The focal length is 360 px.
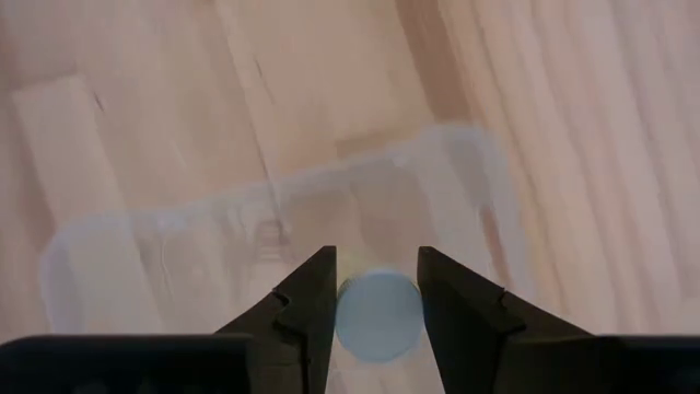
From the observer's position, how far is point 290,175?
22.3 cm

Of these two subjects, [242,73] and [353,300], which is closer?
[353,300]

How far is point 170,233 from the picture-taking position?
0.715ft

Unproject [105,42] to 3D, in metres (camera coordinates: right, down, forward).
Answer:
(-0.150, -0.096, 0.216)

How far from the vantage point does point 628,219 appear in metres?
0.239

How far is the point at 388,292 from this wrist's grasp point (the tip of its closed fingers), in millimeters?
16

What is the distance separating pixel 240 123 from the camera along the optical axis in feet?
0.725

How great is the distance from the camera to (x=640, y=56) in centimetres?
24.0

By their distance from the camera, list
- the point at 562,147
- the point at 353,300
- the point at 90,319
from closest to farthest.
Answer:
the point at 353,300 < the point at 90,319 < the point at 562,147

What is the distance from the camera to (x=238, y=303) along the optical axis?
22.1 cm

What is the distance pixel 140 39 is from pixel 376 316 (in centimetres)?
22.5

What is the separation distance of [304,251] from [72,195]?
0.475ft

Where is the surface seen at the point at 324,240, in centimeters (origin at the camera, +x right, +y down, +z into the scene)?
(-1.6, 2.6, 22.4)

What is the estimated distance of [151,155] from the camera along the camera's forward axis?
0.217 metres

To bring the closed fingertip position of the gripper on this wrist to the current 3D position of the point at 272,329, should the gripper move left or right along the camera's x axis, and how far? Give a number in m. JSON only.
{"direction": "left", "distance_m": 0.023}

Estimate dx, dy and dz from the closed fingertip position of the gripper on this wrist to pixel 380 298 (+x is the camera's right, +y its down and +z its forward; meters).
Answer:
(-0.003, 0.008, -0.015)

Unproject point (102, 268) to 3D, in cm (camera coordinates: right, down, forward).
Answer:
(-15.1, 4.3, 21.5)

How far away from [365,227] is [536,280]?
11.9cm

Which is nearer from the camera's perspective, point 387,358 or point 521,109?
point 387,358

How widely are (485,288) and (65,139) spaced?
9.87 inches

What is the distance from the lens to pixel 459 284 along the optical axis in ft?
0.261

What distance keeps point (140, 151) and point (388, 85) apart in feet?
0.525

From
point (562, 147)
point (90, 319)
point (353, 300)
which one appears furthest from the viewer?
point (562, 147)

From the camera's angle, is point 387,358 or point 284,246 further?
point 284,246

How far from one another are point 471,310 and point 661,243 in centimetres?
25.4

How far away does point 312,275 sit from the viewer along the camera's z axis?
0.274ft

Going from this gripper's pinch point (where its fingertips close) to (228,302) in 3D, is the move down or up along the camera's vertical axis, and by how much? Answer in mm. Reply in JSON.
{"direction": "down", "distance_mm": 46}
